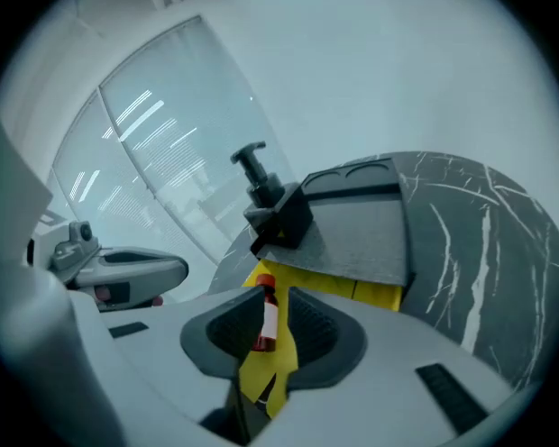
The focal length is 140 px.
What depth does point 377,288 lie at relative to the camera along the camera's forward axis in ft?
0.450

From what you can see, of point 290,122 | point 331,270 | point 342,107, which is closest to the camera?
point 331,270

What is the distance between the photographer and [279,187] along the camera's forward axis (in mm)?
167

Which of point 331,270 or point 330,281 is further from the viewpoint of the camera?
point 330,281

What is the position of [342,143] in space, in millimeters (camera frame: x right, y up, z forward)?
(345, 438, 646)

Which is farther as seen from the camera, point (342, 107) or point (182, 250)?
point (182, 250)

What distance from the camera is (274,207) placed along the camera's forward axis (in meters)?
0.152

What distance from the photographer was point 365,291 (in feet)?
0.470

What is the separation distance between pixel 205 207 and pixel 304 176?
2.653 ft

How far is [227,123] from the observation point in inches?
33.19

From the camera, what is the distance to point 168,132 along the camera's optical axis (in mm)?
734

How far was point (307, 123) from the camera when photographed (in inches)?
28.43

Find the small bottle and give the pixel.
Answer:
(266, 316)

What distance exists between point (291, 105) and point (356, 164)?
0.787 m

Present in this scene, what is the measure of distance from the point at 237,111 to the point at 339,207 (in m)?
1.109

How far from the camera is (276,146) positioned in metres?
1.027

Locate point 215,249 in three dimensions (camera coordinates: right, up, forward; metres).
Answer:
(-0.618, -0.252, 1.249)

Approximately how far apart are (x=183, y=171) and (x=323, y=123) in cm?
103.8
